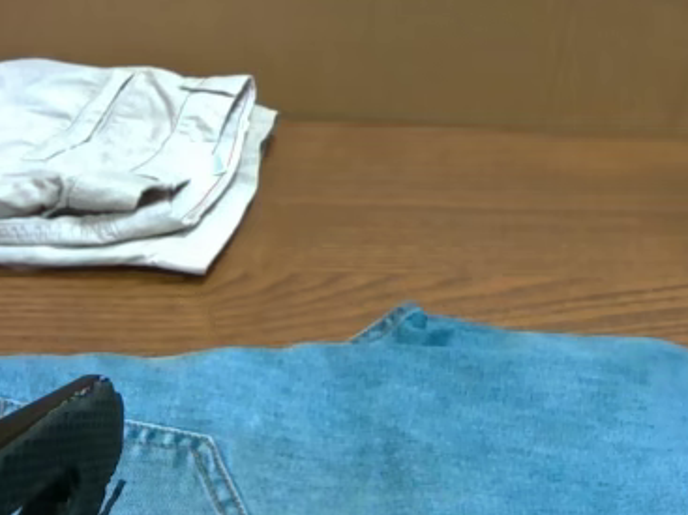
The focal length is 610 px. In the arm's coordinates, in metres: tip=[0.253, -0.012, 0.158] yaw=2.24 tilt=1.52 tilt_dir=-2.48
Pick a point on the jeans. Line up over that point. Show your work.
Jeans: at (439, 426)
Where the gripper would land: below the image
Offset right in the image ≈ 0.031 m
Offset up in the image ≈ 0.140 m
Image right, in the arm's axes = (cos(yaw), sin(yaw)) = (cos(2.24), sin(2.24)) = (-0.620, 0.784)
Image up, in the arm's axes = (-sin(yaw), cos(yaw)) = (-0.784, -0.620)
Move = offset right · image right + offset up · image up = 0.031 · (-0.620, 0.784) + 0.140 · (-0.784, -0.620) = (-0.129, -0.062) m
Goal = tip + move = (0.253, -0.012) + (-0.129, -0.062) = (0.124, -0.074) m
Length of the move = √((-0.129)² + (-0.062)²) = 0.143 m
Already lined up (within 0.02 m)? 0.143 ≥ 0.02, so no
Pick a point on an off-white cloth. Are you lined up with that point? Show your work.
Off-white cloth: at (64, 163)
Where the gripper would land: below the image
Offset right in the image ≈ -0.228 m
Offset up in the image ≈ 0.309 m
Image right, in the arm's axes = (cos(yaw), sin(yaw)) = (cos(2.24), sin(2.24)) = (-0.620, 0.784)
Image up, in the arm's axes = (-sin(yaw), cos(yaw)) = (-0.784, -0.620)
Move = offset right · image right + offset up · image up = -0.228 · (-0.620, 0.784) + 0.309 · (-0.784, -0.620) = (-0.101, -0.370) m
Goal = tip + move = (0.253, -0.012) + (-0.101, -0.370) = (0.152, -0.382) m
Length of the move = √((-0.101)² + (-0.370)²) = 0.384 m
Lined up (within 0.02 m)? 0.384 ≥ 0.02, so no
